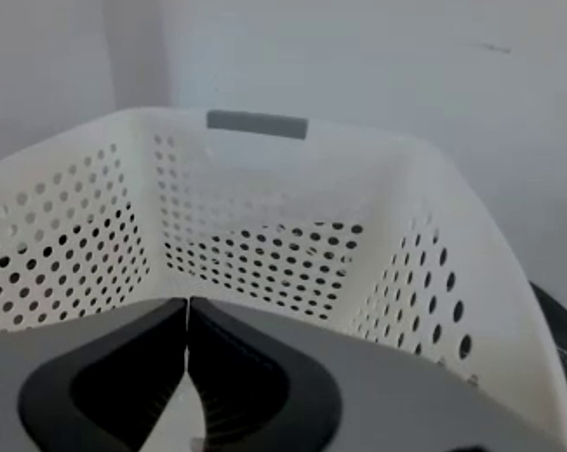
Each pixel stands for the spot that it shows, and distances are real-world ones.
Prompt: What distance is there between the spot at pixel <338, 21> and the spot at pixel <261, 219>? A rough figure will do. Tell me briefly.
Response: About 36 cm apart.

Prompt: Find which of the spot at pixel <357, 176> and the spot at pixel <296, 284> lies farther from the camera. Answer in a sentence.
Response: The spot at pixel <296, 284> is the more distant one.

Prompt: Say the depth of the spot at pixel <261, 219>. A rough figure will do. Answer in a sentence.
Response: Its depth is about 23 cm.

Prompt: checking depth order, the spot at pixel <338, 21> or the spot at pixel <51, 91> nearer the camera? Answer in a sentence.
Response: The spot at pixel <338, 21> is nearer.

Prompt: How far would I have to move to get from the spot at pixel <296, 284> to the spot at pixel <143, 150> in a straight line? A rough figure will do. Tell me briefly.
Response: Estimated: 19 cm.

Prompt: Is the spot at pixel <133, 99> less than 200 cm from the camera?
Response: Yes.

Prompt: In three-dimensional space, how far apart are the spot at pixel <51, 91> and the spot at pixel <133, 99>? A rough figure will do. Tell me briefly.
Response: Approximately 38 cm.

